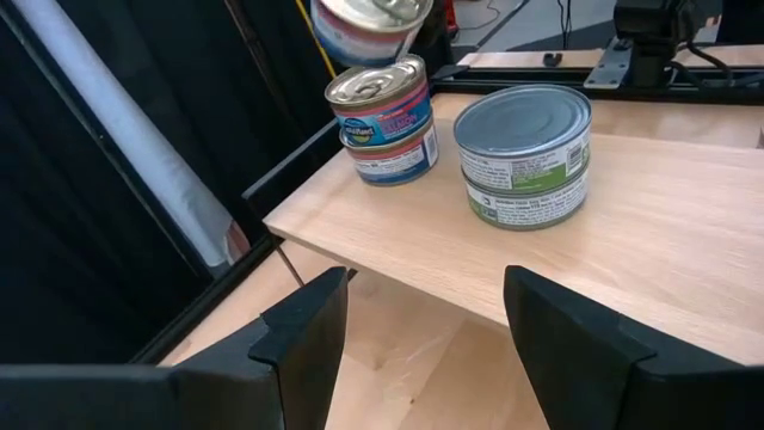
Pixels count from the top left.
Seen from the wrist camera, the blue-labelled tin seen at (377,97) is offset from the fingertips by 1.7 centimeters to the left.
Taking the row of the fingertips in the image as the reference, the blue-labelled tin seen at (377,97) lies above it.
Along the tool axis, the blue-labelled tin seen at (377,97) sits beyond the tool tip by 21.9 centimeters.
